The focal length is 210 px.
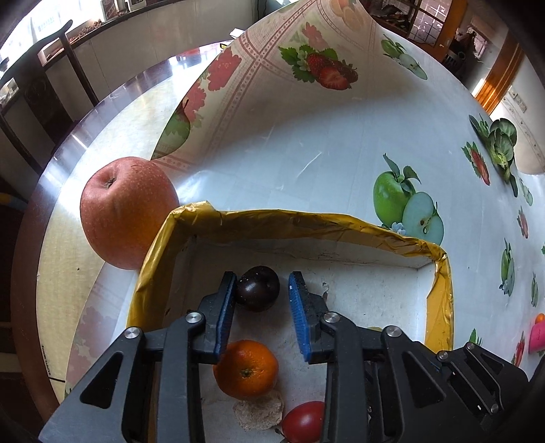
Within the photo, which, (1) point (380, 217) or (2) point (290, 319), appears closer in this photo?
(2) point (290, 319)

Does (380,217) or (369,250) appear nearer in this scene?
(369,250)

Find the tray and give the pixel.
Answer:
(439, 293)

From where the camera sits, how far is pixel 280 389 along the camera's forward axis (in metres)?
0.10

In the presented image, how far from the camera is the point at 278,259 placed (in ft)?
0.43

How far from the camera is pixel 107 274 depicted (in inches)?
4.92

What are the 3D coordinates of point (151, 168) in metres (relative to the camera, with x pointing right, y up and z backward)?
(-0.065, 0.033, -0.109)

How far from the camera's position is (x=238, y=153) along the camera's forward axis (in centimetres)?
16.2

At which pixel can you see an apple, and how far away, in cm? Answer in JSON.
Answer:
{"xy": [127, 210], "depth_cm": 9.1}

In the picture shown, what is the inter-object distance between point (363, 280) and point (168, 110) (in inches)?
12.15

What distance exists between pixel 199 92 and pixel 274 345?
7.51 inches

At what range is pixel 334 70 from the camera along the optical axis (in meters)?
0.17

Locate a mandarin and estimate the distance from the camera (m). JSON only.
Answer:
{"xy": [245, 368], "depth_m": 0.085}

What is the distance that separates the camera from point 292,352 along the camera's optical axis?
0.11 meters

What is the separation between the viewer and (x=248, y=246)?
13.0 centimetres

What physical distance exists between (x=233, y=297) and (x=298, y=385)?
0.08 metres

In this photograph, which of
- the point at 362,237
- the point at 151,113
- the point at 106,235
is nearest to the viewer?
the point at 106,235

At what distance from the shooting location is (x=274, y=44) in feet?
0.49

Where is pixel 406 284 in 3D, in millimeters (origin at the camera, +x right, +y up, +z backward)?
(113, -47, -131)

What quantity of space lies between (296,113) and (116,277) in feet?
0.67

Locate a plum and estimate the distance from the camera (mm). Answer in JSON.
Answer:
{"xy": [257, 288], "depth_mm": 106}
